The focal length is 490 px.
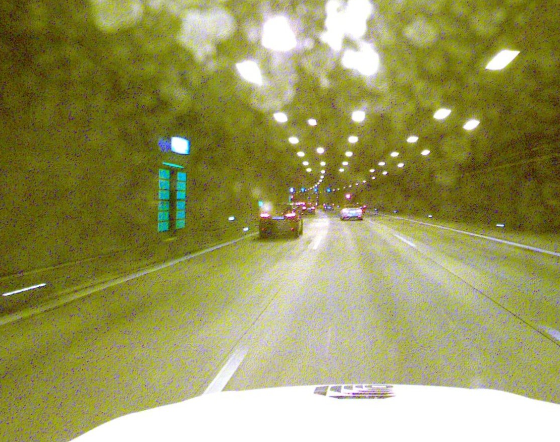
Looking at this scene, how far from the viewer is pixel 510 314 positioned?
6.14 meters

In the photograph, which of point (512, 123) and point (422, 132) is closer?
point (512, 123)

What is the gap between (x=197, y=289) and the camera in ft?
30.6

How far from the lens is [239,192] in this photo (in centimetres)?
3004

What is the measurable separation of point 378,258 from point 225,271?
4.32 m

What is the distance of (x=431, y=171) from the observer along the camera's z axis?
1958 inches

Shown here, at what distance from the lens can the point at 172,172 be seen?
19045mm

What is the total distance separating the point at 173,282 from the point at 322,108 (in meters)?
10.6

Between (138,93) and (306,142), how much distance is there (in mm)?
16164

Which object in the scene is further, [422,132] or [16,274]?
[422,132]

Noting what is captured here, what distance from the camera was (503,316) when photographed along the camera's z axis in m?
6.05

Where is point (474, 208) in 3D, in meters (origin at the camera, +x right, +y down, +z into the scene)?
(14.43, -0.90, 34.35)

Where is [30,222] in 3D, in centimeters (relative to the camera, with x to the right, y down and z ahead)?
(-486, 1, 1054)

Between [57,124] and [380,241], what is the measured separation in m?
12.2

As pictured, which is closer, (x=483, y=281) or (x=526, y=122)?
(x=483, y=281)

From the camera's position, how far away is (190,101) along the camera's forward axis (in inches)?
698

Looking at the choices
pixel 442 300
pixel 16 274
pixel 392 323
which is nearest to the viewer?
pixel 392 323

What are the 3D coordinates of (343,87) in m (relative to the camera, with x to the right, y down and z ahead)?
(2.05, -4.12, 15.05)

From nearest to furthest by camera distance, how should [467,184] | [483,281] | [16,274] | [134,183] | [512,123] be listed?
[483,281], [16,274], [134,183], [512,123], [467,184]

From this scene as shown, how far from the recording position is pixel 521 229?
75.3 ft

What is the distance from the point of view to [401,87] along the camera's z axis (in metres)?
14.6

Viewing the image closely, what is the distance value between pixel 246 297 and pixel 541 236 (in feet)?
51.7

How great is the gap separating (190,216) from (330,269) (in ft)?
35.1
